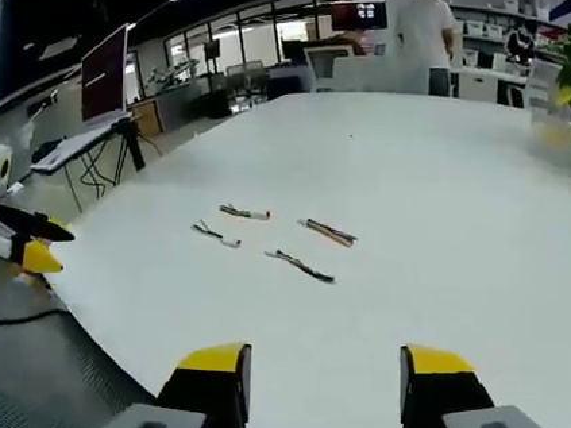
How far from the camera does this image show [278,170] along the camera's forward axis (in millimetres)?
517

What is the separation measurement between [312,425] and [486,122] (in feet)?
2.771

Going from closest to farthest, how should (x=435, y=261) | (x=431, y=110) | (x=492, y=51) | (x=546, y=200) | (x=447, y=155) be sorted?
(x=435, y=261) < (x=546, y=200) < (x=447, y=155) < (x=431, y=110) < (x=492, y=51)

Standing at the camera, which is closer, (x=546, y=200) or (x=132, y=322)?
(x=132, y=322)

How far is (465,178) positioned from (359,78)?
94.9cm

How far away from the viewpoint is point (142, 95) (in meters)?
5.074

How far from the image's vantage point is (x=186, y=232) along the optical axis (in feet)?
1.287

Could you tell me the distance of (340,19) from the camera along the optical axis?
291.8cm

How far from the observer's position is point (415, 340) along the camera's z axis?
0.196 meters

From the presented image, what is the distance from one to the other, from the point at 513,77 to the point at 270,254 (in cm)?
314.5

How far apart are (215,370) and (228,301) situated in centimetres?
19.2

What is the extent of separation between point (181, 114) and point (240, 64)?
1646mm

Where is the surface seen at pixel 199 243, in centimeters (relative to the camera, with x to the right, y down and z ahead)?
(-11.5, 3.8, 36.5)

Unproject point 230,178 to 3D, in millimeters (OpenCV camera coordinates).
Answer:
(-104, -65, 525)

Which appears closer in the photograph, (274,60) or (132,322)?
(132,322)

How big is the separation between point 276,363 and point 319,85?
2.638 m

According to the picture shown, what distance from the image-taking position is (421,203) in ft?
1.162

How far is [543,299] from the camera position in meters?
0.183

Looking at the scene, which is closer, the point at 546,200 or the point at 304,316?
the point at 304,316

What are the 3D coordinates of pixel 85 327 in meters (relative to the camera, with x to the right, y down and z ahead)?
(-0.246, 0.131, 0.262)

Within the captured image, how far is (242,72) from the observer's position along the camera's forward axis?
16.531ft

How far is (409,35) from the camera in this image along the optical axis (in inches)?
81.69

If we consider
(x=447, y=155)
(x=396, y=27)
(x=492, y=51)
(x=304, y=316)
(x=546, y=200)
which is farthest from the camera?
(x=492, y=51)
